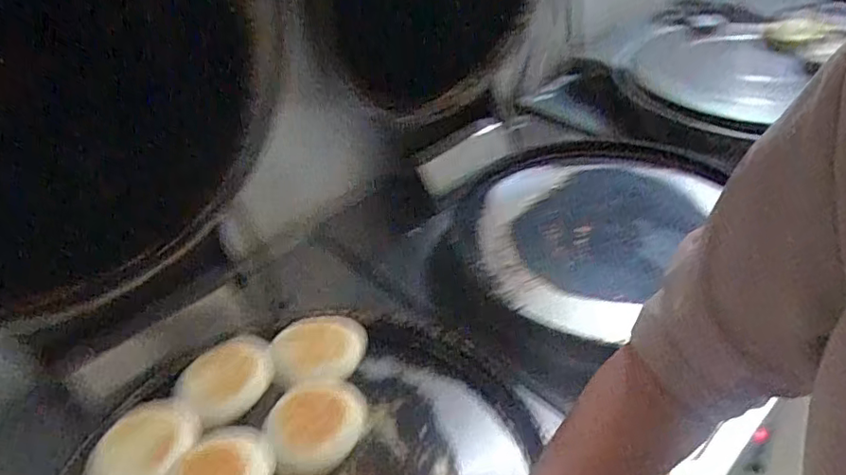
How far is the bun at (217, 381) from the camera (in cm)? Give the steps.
Opposite edges: (193, 411), (265, 340)
Real span ≈ 13.4 cm
Span in pixels = √((265 - 193)² + (411 - 340)²) = 101 px
Focal length ≈ 570 px
Depth = focal length · real span / span in pixels = 570 · 13.4 / 101 = 75.6 cm
